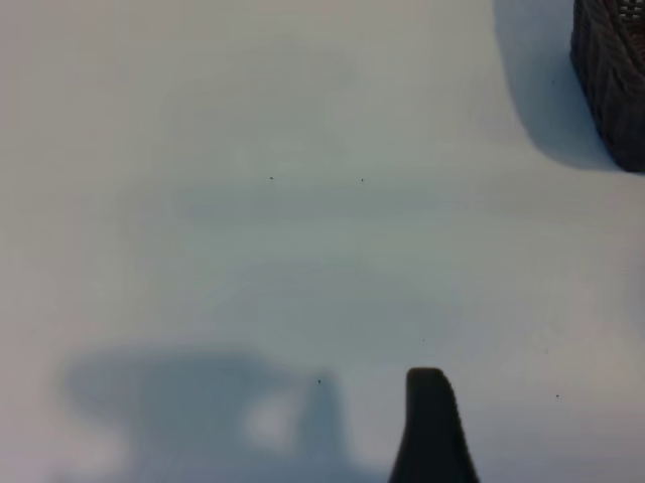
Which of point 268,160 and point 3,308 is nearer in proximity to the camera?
point 3,308

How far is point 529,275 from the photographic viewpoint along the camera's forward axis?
330 mm

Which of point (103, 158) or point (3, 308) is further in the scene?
point (103, 158)

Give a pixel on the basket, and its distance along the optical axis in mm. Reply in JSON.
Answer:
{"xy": [614, 82], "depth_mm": 345}

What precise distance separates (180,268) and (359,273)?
0.11 metres

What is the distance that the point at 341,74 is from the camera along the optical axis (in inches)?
16.27

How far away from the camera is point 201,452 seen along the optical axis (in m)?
0.28

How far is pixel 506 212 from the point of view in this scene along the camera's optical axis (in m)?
0.35

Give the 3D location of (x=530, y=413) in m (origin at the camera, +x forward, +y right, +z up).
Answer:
(0.289, 0.111, -0.102)

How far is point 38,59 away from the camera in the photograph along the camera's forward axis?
41.3 cm

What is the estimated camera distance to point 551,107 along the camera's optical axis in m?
0.40

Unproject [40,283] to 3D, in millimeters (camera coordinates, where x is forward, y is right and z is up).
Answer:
(320, -176, -34)

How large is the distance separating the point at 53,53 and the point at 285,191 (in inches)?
8.96

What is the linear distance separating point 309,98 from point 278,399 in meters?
0.23

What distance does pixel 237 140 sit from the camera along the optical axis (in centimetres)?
37.9

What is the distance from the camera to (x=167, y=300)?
1.038 ft

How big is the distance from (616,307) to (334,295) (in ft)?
0.57

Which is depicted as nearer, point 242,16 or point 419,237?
point 419,237
